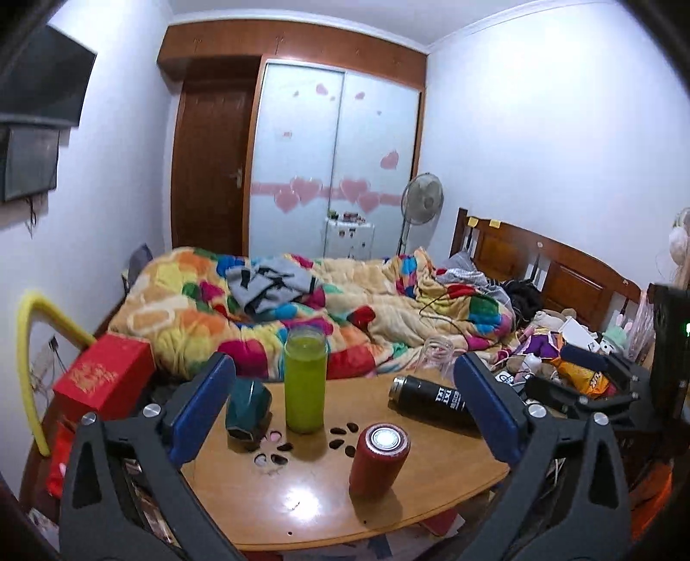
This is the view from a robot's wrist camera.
The camera's distance to the black flask at (x=431, y=399) comes out to 427 mm.
The span of the tall green bottle at (x=304, y=384) from edge to edge is 62 mm.
From where the picture was taken, the teal cup at (x=248, y=410) is about 353 mm away.
As for the tall green bottle at (x=304, y=384) and the red cup at (x=380, y=460), the farther away is the tall green bottle.
